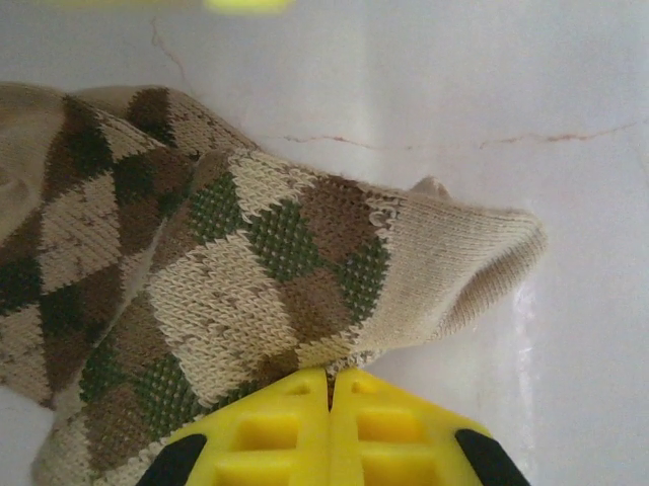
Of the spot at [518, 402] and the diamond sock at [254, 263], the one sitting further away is the spot at [518, 402].
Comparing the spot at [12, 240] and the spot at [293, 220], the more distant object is the spot at [12, 240].
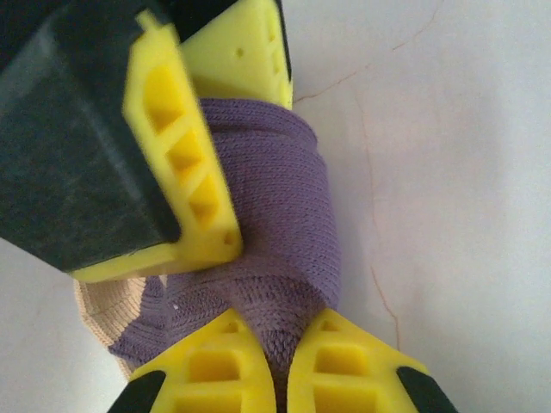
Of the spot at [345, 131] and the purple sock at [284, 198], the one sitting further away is the spot at [345, 131].
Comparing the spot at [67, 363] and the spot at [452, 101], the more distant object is the spot at [67, 363].
